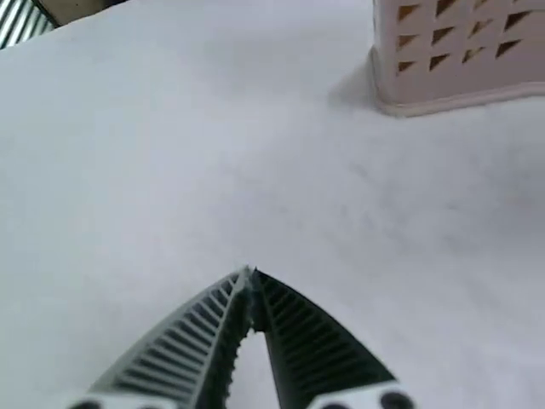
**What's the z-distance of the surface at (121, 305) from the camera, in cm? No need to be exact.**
22 centimetres

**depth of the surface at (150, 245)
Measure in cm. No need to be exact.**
24 centimetres

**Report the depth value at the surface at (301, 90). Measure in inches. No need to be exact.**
10 inches

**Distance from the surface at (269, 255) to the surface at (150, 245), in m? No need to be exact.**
0.08 metres

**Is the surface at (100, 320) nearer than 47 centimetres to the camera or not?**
yep

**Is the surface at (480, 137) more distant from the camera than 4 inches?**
yep

